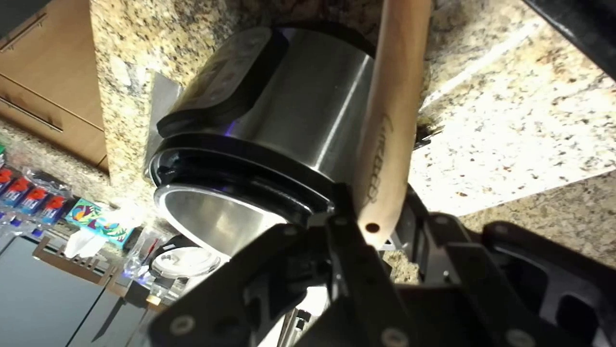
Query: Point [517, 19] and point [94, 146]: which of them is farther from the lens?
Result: point [94, 146]
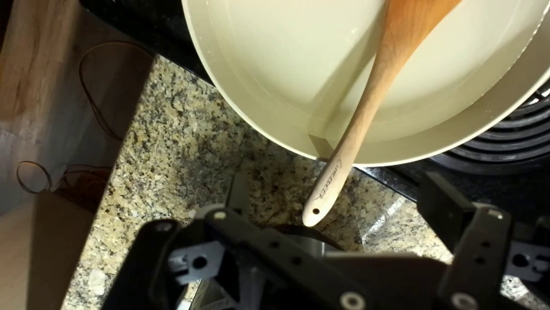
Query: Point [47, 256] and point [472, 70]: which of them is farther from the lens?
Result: point [47, 256]
